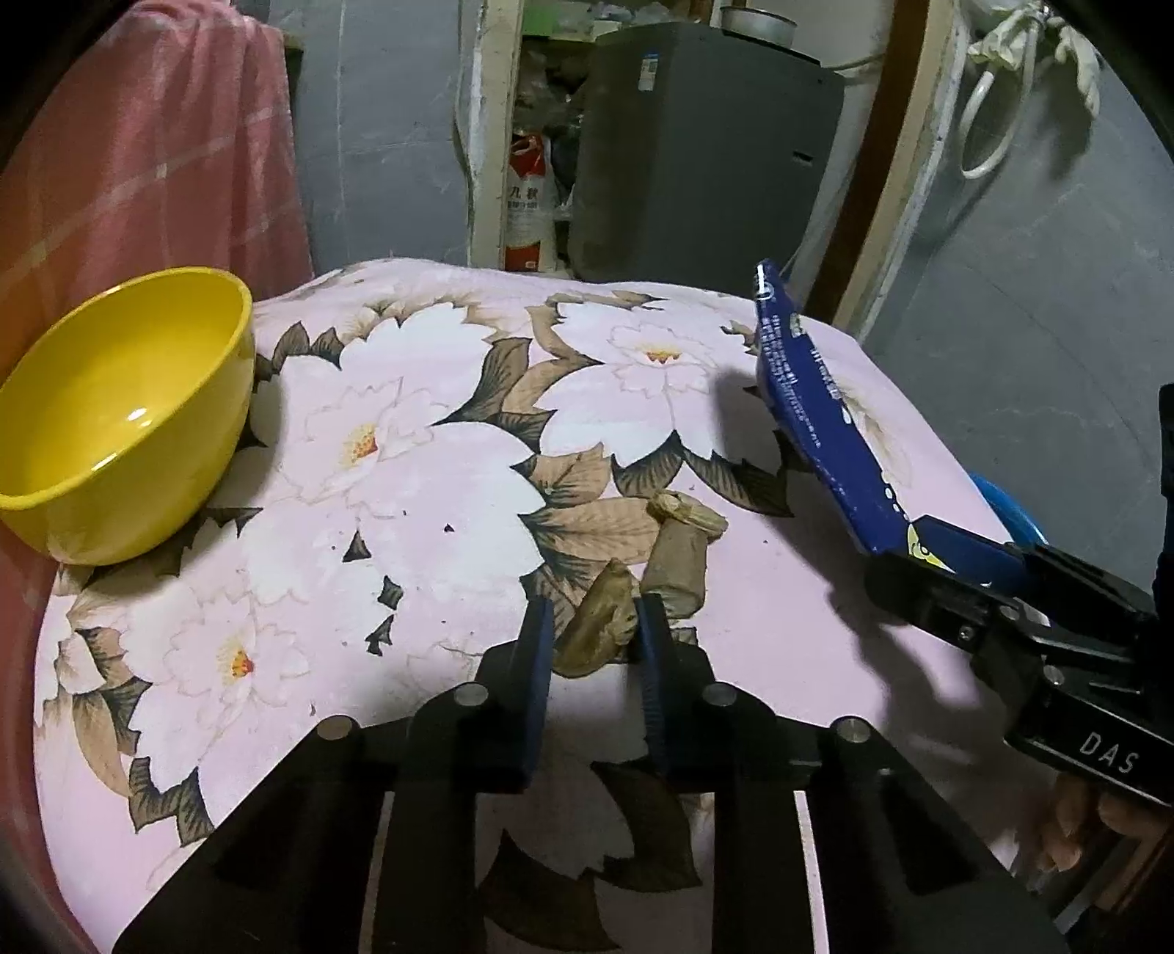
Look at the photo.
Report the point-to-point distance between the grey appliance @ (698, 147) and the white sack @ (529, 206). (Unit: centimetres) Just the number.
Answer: 65.4
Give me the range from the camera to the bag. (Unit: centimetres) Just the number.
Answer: 12.5
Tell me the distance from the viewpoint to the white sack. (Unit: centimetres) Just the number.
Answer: 120.4
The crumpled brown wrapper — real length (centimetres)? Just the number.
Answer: 3.4
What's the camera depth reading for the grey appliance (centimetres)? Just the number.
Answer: 73.3
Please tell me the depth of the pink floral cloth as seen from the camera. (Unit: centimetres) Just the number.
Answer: 14.6
